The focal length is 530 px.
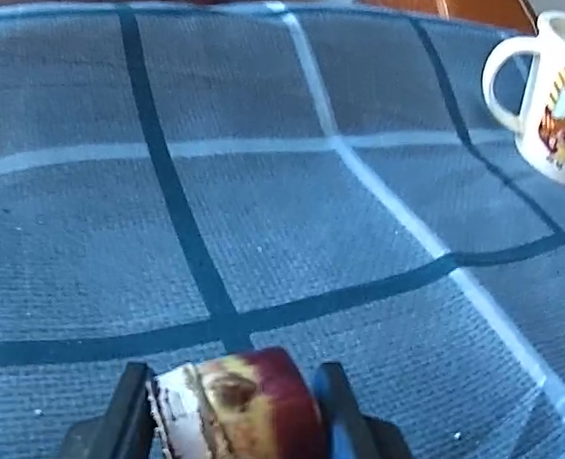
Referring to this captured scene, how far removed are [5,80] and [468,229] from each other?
24.9 centimetres

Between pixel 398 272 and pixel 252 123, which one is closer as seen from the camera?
pixel 398 272

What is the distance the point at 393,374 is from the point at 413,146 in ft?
0.56

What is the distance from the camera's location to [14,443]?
0.13 metres

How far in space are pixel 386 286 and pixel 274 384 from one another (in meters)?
0.13

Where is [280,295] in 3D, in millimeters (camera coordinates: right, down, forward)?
(-1, 26, 201)

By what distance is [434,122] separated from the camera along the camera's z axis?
1.094 ft

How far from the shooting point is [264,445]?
89 millimetres

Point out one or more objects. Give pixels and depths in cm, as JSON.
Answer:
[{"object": "blue checked tablecloth", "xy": [43, 216], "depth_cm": 20.3}]

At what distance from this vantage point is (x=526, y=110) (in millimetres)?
333

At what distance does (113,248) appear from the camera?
20.2cm

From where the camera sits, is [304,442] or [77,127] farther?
[77,127]

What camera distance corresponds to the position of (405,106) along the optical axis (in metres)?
0.33

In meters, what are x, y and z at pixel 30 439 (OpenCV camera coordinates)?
(-0.073, 0.062, 0.131)

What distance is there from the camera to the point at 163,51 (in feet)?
0.90

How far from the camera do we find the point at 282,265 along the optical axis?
0.21 m

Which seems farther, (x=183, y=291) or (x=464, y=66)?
(x=464, y=66)

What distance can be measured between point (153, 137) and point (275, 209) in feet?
0.23
